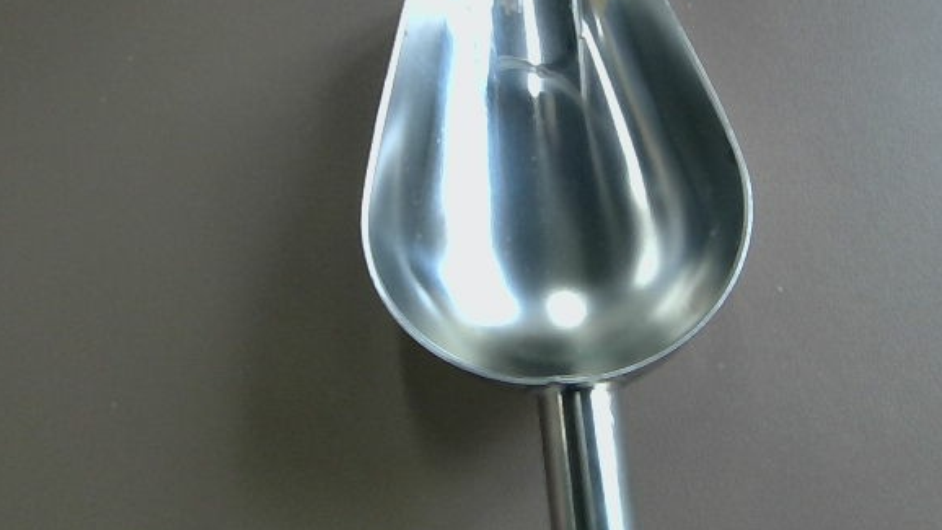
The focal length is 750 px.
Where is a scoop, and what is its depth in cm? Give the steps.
Pixel: (598, 278)
Endpoints: (364, 242), (747, 242)
Size in the image = 747 − 364 = 383 px
True size ≈ 9.7 cm
Depth = focal length × true size / size in the image = 750 × 9.7 / 383 = 19.0 cm
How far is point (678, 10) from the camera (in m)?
0.248
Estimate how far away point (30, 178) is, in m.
0.247
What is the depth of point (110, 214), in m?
0.241
